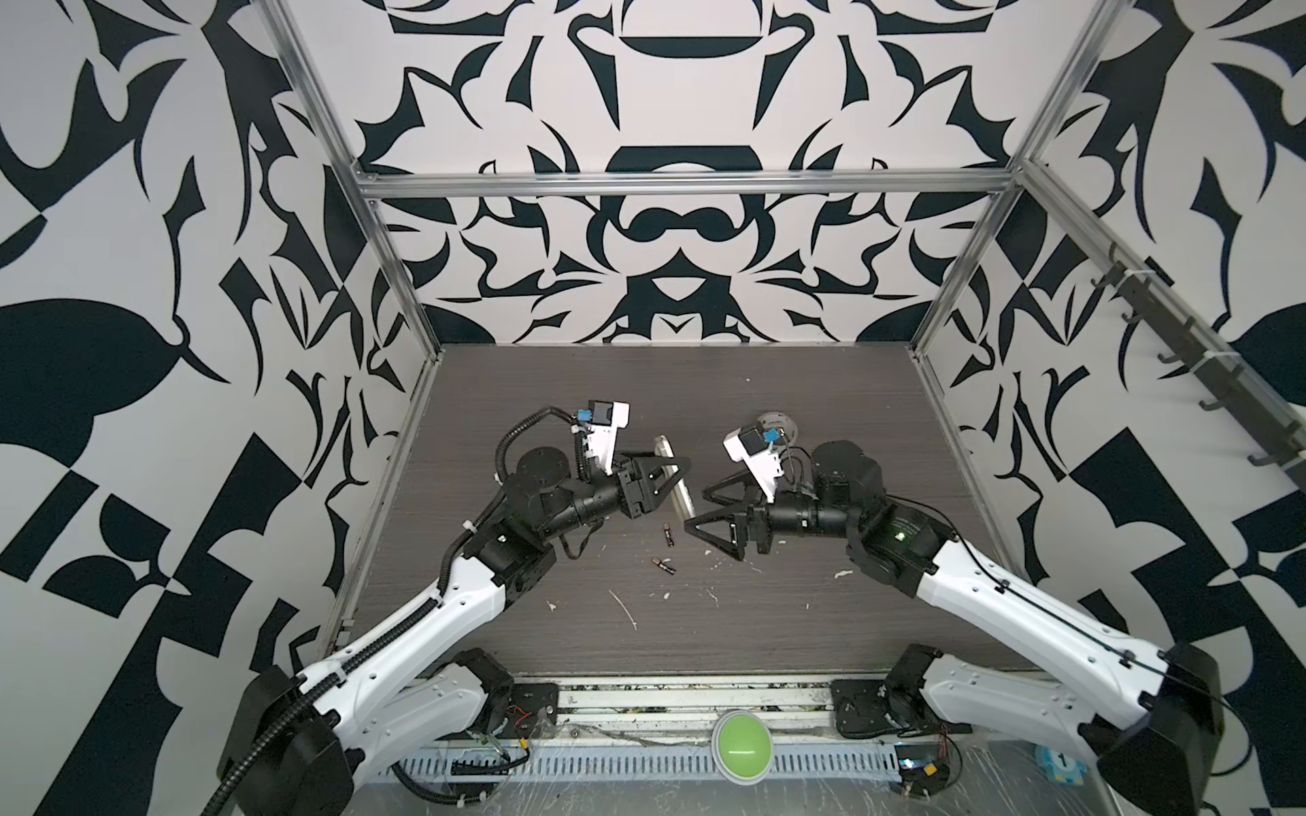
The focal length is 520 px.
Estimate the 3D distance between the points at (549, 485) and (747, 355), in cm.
80.8
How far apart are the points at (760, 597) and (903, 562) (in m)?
0.39
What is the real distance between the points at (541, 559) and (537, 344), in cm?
76.6
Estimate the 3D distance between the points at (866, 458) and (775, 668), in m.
0.44
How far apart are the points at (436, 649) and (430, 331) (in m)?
0.90
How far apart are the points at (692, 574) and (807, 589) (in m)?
0.20
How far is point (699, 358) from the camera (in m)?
1.24
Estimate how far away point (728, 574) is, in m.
0.89
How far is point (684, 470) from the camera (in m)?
0.66
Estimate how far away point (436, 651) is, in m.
0.49
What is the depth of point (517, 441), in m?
0.51
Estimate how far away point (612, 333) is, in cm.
124.7
